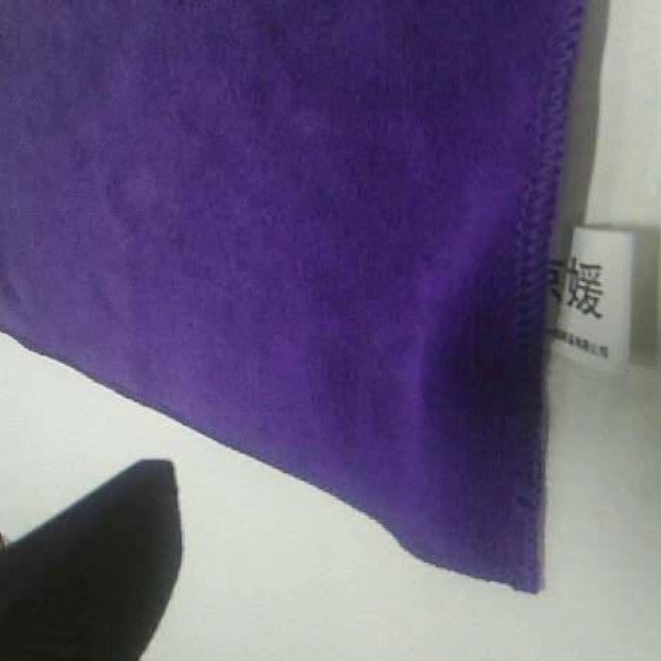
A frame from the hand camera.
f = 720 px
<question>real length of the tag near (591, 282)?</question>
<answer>2.4 cm.</answer>
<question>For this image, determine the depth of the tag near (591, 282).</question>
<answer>11.9 cm.</answer>
